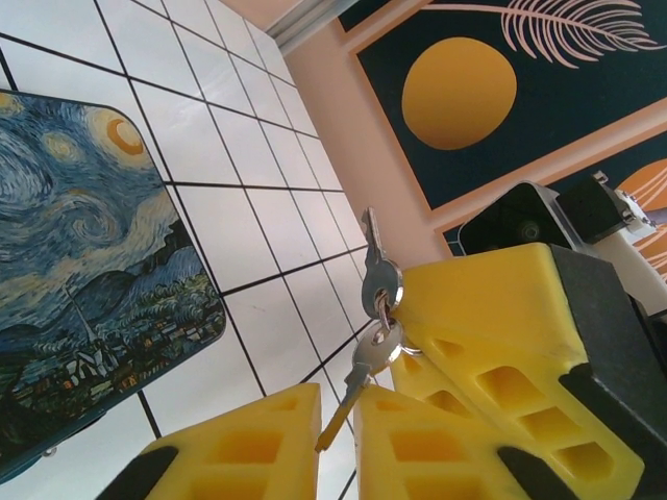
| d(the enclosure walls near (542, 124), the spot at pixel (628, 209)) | 21.5 inches |
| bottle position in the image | No bottle visible |
